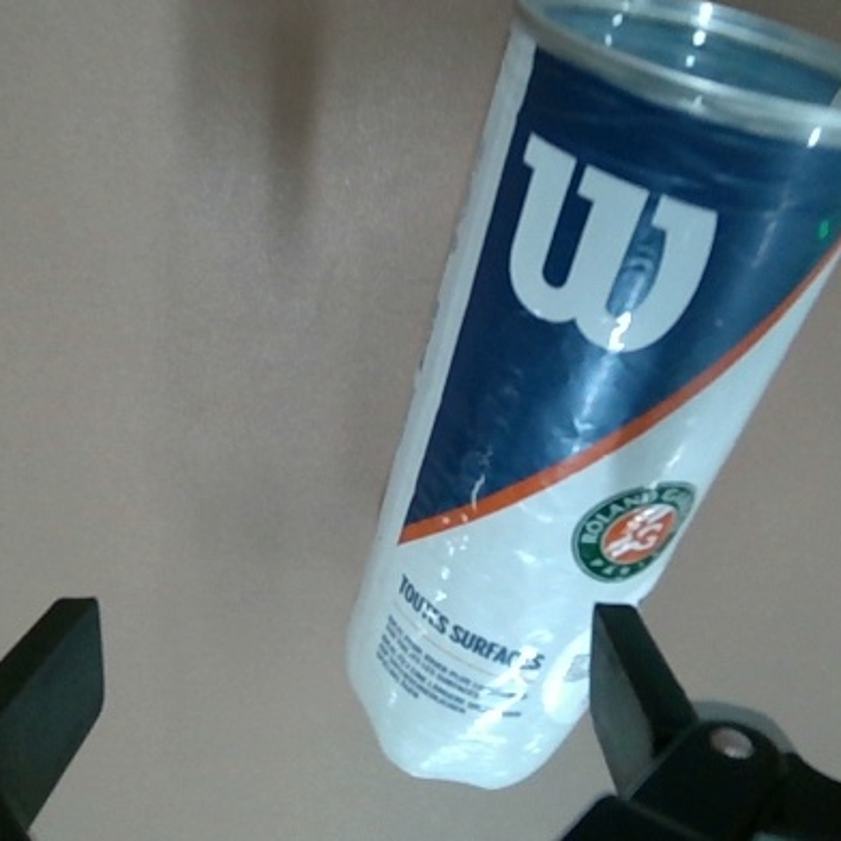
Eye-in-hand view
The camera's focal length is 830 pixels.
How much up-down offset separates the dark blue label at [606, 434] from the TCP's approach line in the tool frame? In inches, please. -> 1.7 inches up
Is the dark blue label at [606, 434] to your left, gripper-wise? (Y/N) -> N
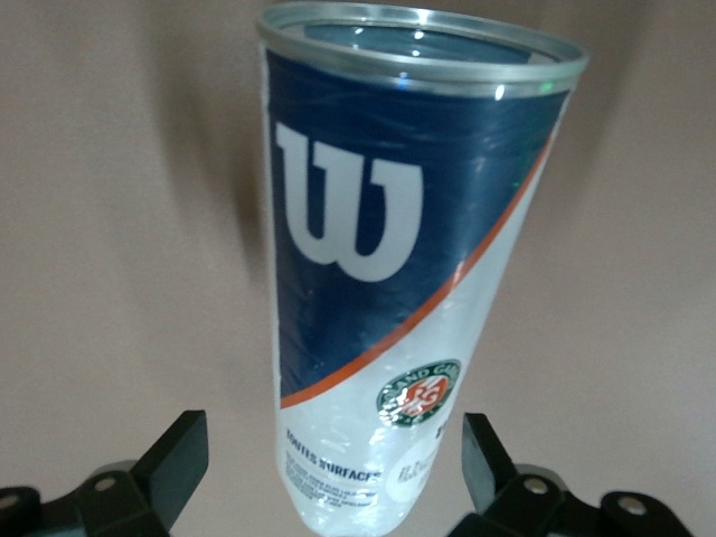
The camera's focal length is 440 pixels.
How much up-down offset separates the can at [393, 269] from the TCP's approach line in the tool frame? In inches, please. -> 2.7 inches up
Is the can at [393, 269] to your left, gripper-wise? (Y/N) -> N
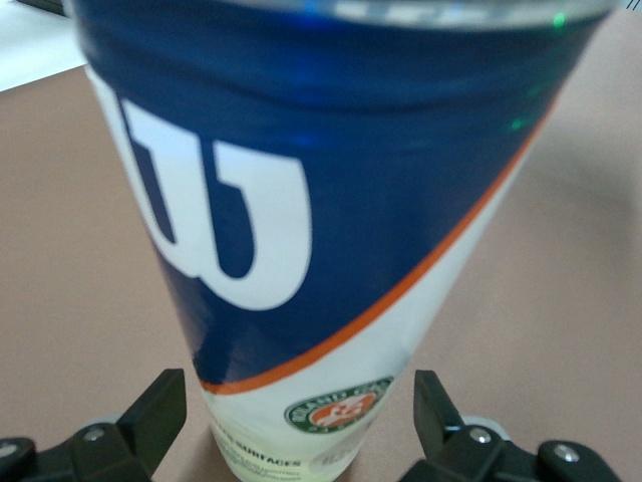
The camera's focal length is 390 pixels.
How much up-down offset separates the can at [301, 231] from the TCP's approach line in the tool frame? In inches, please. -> 2.8 inches up
